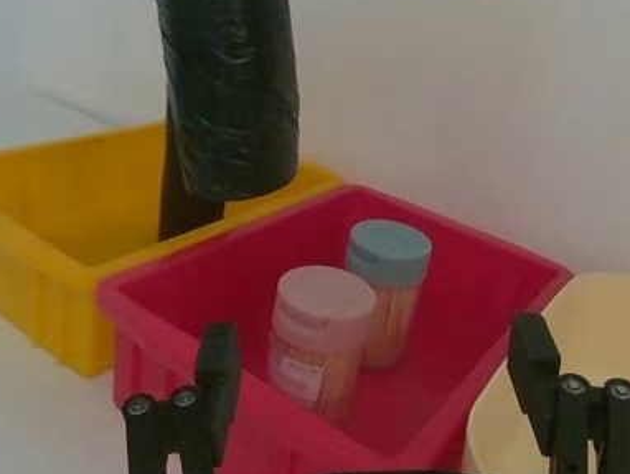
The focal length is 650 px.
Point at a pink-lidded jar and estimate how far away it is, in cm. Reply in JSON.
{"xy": [322, 309], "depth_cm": 30.8}
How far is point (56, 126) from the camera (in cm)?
70.4
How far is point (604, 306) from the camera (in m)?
0.412
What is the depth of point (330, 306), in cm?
31.2
